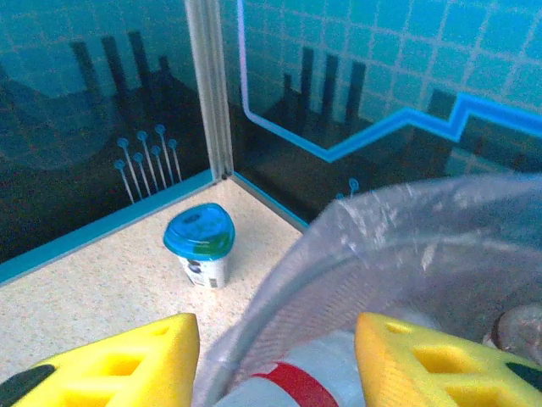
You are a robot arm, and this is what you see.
- distance from camera to point (x=357, y=261), in cm? Number only.
= 18.2
- How far does point (x=399, y=300) lie from the point of view of this shot, in cm? Number only.
= 19.9
- How far is point (x=24, y=140) from me, looking through this camera, in cm? Number only.
= 49.1
- point (x=415, y=64) vs point (x=0, y=262), which is further away
= point (x=0, y=262)
